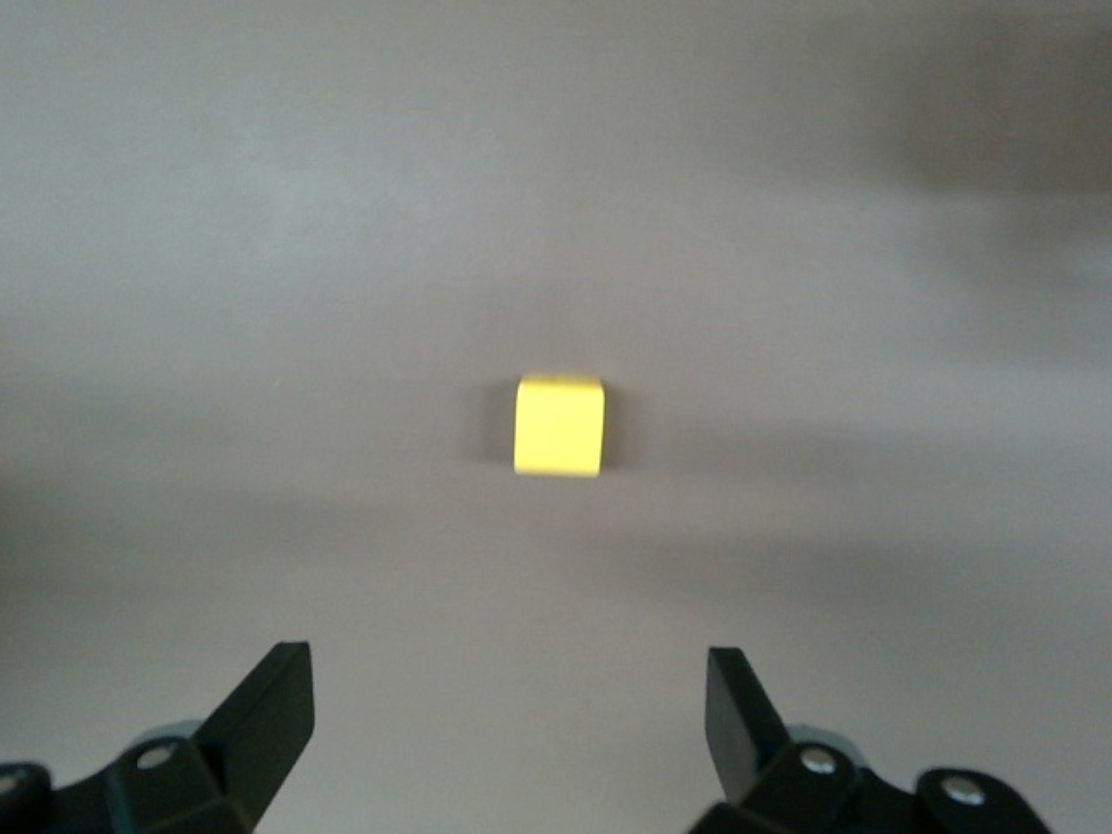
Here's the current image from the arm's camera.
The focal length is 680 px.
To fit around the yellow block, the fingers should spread 1.9 inches.
